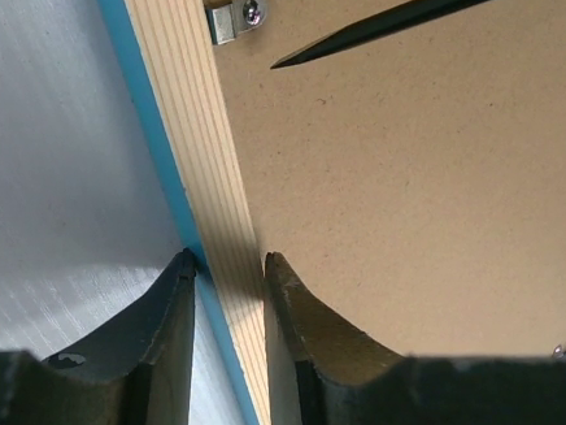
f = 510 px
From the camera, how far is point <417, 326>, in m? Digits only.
0.240

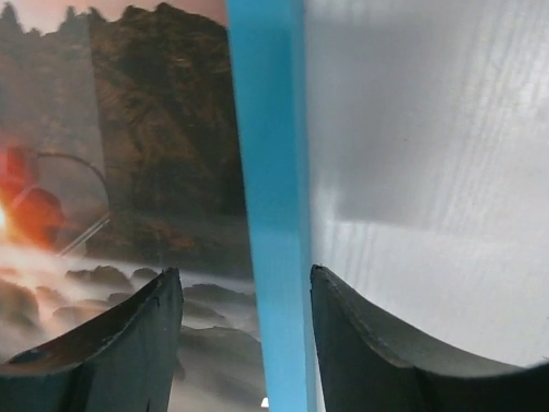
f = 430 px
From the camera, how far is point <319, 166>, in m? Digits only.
0.169

